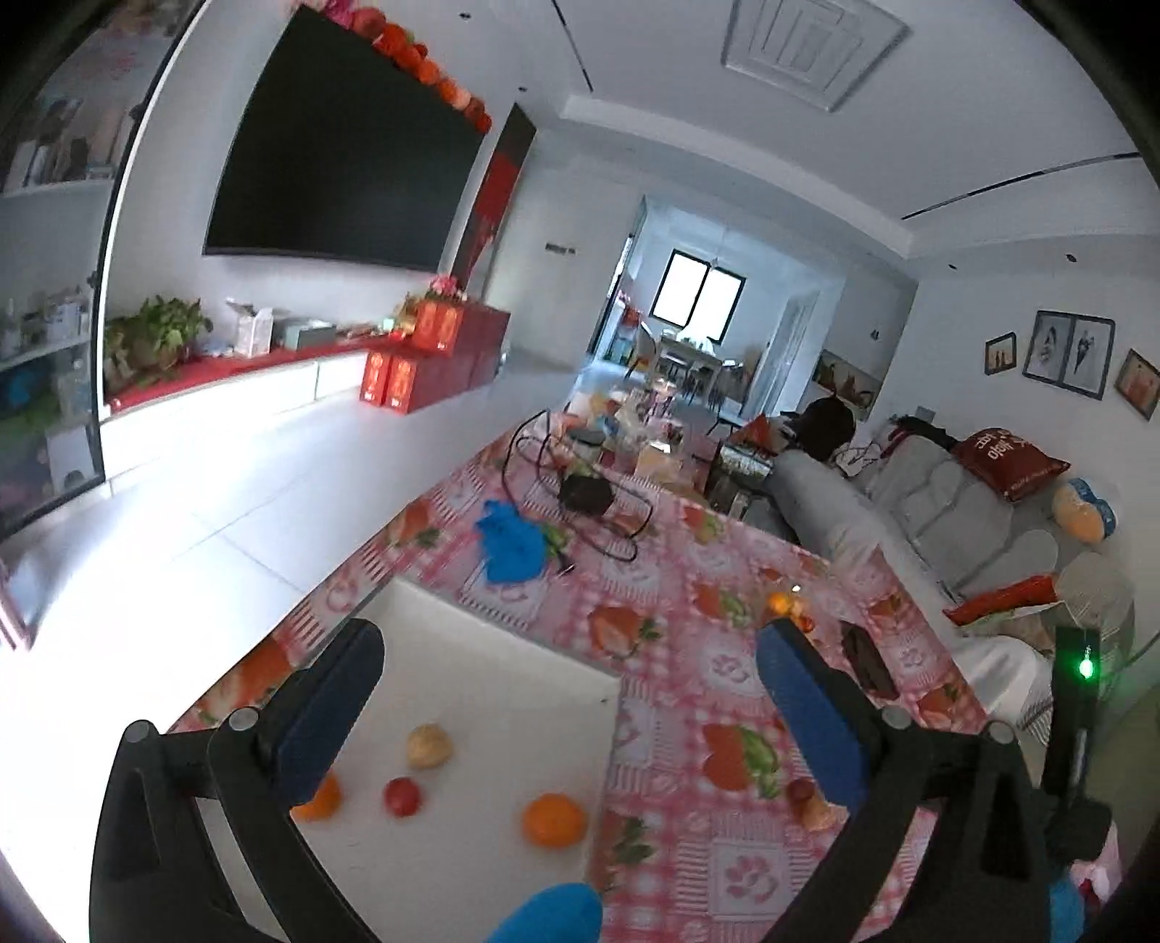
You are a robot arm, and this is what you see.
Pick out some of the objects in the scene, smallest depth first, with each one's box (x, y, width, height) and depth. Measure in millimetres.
1. orange fruit: [291, 772, 51, 50]; 173 mm
2. red ball: [384, 777, 39, 41]; 196 mm
3. orange fruit: [523, 794, 64, 55]; 207 mm
4. white tray: [201, 579, 419, 364]; 301 mm
5. blue glove: [476, 501, 71, 82]; 485 mm
6. orange fruit: [767, 591, 28, 26]; 495 mm
7. red box: [360, 350, 33, 56]; 2134 mm
8. red box: [384, 353, 92, 60]; 2216 mm
9. red box: [411, 300, 99, 55]; 2397 mm
10. red box: [468, 349, 33, 41]; 3023 mm

